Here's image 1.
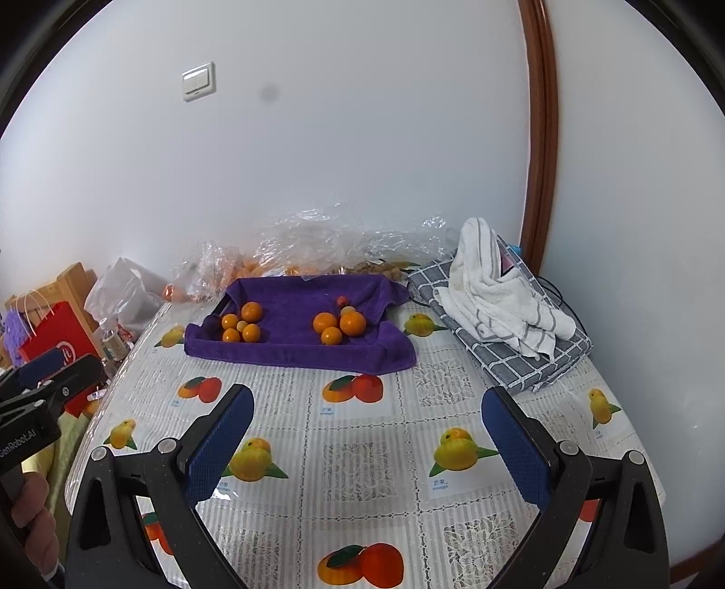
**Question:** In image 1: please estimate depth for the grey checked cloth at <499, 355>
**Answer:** about 373 mm

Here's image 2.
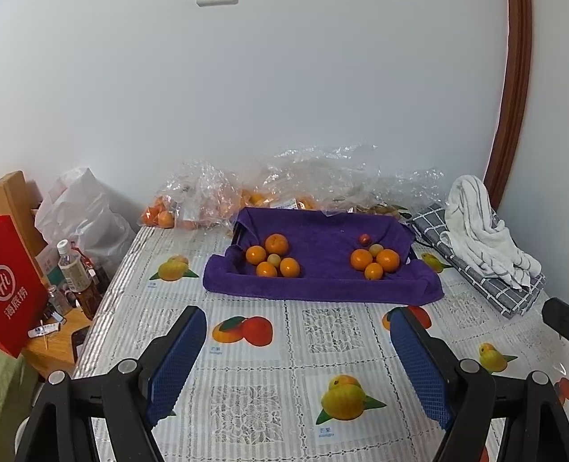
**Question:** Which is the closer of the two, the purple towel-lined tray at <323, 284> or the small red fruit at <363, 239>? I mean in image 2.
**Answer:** the purple towel-lined tray

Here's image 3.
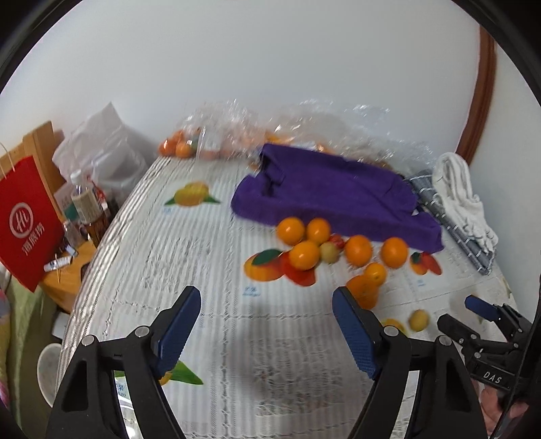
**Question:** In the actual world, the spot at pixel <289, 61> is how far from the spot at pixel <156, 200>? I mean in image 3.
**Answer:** about 420 mm

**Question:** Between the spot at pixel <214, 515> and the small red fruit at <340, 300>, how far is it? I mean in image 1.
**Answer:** about 410 mm

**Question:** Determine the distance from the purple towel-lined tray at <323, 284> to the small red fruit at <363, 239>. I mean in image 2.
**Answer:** about 170 mm

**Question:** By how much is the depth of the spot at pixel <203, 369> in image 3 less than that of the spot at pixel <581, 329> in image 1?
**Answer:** 327 mm

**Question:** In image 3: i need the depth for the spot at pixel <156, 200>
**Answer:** about 287 mm

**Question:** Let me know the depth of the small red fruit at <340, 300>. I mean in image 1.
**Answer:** about 515 mm

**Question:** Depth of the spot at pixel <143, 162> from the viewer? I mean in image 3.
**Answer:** about 460 mm

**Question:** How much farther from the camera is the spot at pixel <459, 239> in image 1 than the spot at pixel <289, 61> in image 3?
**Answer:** 192 mm

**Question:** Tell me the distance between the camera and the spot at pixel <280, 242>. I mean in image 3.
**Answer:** about 263 mm

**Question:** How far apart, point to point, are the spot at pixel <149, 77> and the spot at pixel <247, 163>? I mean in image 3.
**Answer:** about 364 mm

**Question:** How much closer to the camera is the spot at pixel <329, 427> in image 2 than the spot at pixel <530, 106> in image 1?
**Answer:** 211 mm

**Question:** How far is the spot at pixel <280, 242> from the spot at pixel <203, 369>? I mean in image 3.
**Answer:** about 173 mm

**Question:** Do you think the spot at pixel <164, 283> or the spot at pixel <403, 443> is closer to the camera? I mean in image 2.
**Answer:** the spot at pixel <403, 443>

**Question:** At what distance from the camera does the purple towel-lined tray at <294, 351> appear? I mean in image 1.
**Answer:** about 396 mm

